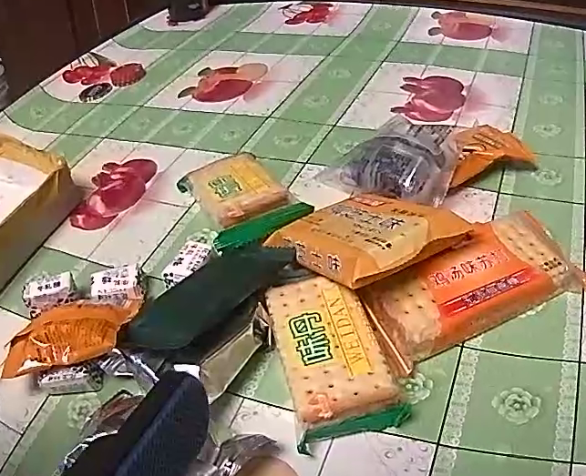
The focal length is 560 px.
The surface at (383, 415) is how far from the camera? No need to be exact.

around 24 cm

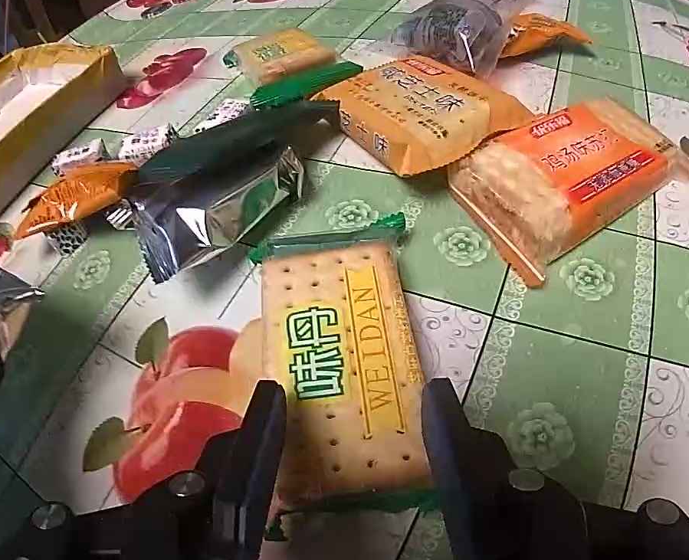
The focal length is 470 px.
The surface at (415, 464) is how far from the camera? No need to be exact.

around 11 cm

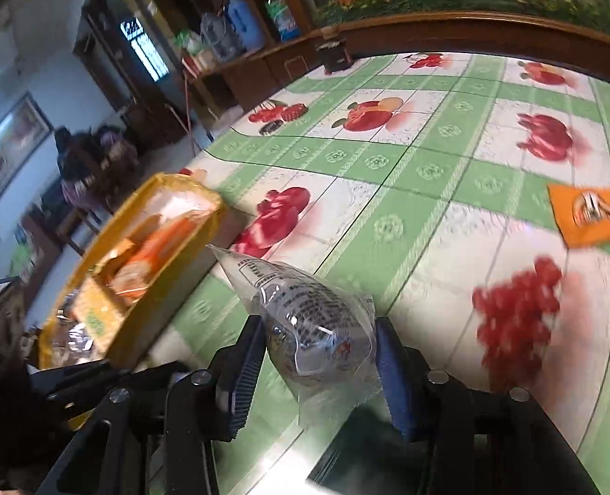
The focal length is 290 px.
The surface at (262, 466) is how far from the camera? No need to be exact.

around 13 cm

